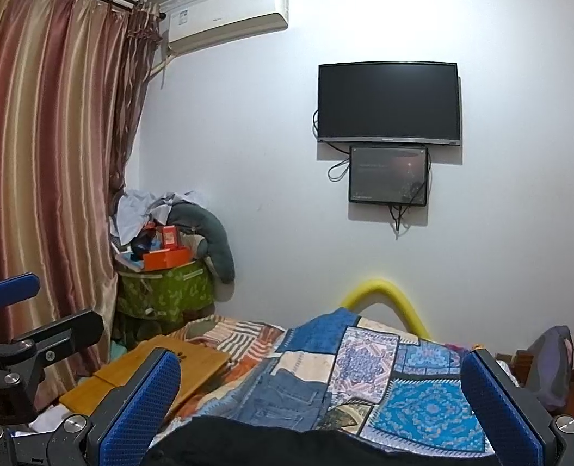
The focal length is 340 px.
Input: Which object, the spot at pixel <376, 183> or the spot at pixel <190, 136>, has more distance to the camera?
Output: the spot at pixel <190, 136>
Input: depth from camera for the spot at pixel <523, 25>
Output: 1.22 m
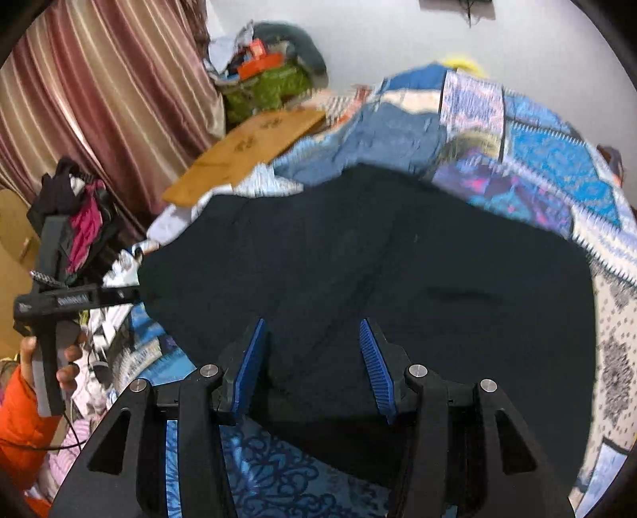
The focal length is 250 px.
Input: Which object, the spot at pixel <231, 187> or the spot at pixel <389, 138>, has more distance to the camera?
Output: the spot at pixel <231, 187>
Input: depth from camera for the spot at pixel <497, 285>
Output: 0.12 m
